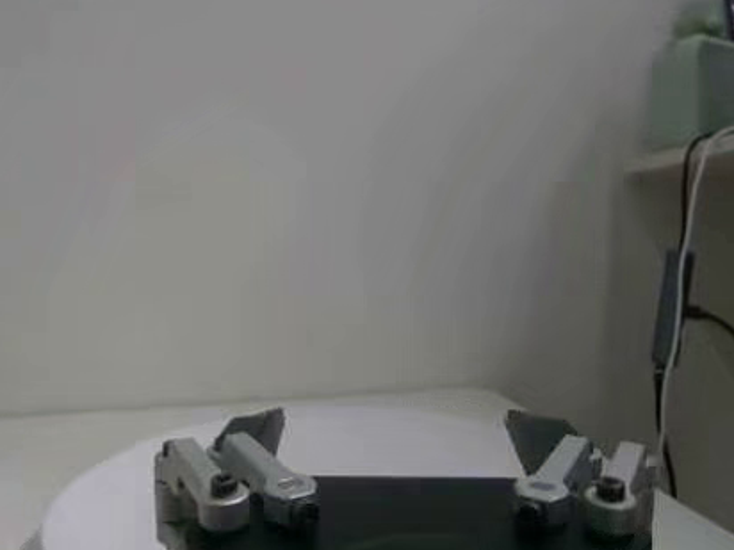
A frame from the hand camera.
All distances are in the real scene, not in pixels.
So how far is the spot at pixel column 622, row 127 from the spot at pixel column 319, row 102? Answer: The distance is about 42.5 cm.
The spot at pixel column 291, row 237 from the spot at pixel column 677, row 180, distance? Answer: Somewhere around 53.3 cm.
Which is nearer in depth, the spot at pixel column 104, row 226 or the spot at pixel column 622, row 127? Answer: Pretty sure it's the spot at pixel column 104, row 226.
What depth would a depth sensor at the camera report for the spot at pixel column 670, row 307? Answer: The depth is 66.0 cm.
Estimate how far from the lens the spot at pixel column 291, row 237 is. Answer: Approximately 70.8 cm.
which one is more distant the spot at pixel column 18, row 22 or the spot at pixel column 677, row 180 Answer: The spot at pixel column 677, row 180 lies farther out.
